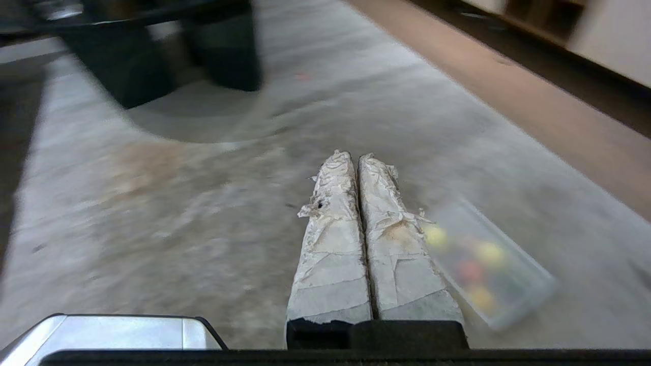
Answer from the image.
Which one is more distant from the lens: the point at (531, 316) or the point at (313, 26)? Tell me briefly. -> It would be the point at (313, 26).
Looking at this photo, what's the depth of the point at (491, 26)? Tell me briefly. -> Maybe 1.555 metres.
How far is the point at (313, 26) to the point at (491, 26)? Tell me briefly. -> The distance is about 0.865 metres.
